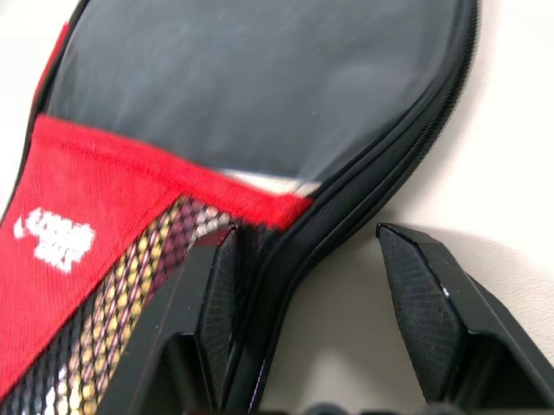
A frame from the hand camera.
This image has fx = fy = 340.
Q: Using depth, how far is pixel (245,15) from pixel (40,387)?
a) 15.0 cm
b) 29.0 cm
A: a
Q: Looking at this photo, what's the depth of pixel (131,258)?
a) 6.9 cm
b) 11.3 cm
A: b
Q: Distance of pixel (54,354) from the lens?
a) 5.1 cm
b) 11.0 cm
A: b
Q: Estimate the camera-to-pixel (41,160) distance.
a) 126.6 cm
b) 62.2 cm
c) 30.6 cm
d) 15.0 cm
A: d
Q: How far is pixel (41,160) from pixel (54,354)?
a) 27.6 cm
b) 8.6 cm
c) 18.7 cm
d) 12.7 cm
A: b
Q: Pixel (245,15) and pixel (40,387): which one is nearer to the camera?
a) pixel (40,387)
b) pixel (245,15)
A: a
